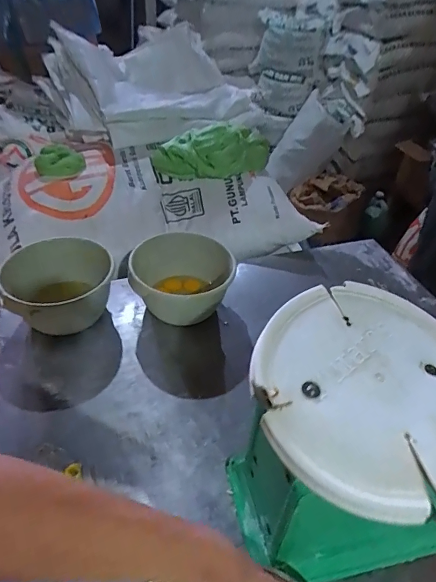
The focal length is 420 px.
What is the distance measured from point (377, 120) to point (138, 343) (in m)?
2.244

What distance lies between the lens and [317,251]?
104.4 centimetres

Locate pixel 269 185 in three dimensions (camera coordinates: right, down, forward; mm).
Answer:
(130, -268, 1061)

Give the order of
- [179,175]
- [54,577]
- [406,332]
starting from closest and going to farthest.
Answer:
[54,577] < [406,332] < [179,175]

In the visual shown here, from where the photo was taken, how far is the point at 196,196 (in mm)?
1069

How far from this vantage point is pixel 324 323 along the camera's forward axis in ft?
1.434

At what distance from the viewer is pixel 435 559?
532mm

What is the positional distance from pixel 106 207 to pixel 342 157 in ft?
6.273

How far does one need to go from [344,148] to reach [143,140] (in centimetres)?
155.2

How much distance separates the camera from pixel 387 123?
7.939 ft

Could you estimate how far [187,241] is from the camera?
33.59 inches

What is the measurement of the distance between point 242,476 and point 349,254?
2.102ft

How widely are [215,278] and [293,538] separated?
1.673 ft

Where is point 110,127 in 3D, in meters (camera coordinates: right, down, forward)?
(-0.293, -0.448, 1.145)

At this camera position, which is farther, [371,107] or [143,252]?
[371,107]

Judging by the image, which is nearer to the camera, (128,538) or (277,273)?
(128,538)

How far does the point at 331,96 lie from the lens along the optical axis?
2.584 metres

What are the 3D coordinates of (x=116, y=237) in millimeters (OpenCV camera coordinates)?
(-243, -128, 1003)

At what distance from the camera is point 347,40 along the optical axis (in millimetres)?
2407

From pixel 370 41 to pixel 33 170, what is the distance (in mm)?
1947

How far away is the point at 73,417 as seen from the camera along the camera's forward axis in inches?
25.61

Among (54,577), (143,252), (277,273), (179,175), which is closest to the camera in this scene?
(54,577)

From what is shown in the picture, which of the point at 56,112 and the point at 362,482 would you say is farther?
the point at 56,112
